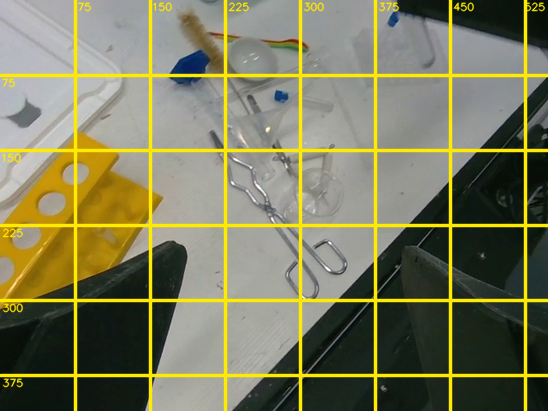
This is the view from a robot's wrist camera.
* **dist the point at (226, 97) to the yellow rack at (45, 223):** 0.263m
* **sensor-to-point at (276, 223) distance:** 0.459m
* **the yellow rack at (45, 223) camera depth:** 0.319m
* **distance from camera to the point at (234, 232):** 0.446m
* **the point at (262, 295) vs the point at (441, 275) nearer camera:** the point at (441, 275)
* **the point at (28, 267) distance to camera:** 0.308m
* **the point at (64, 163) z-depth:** 0.336m
